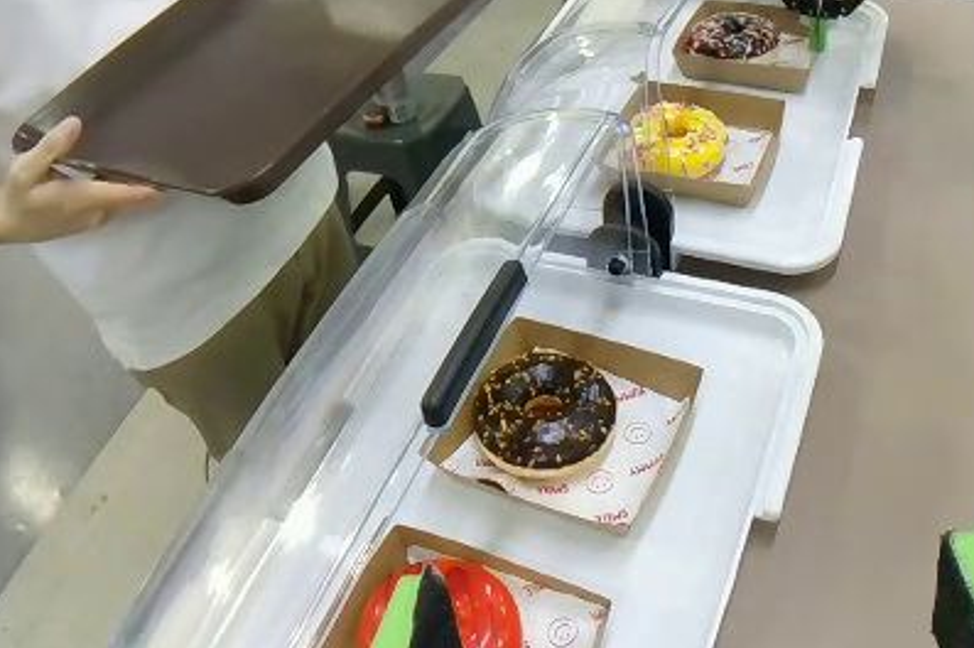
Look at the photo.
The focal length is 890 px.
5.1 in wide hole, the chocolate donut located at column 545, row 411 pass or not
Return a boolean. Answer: True
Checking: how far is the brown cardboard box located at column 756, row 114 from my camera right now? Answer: ~31.4 in
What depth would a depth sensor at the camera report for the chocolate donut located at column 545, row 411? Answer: ~22.1 in
